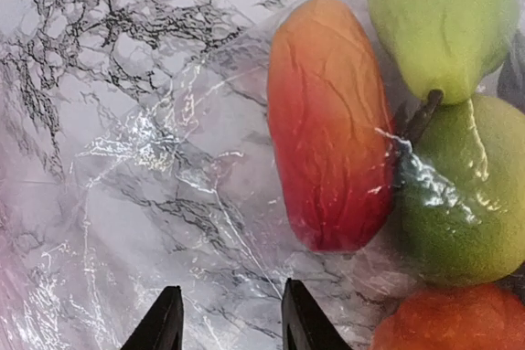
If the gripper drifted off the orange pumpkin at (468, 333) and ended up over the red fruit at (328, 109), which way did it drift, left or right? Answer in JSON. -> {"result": "left"}
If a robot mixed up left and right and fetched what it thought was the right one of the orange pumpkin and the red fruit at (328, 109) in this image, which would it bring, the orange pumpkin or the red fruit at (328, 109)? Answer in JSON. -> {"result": "the red fruit"}
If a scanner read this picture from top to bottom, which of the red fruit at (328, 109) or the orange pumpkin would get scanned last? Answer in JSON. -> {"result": "the orange pumpkin"}
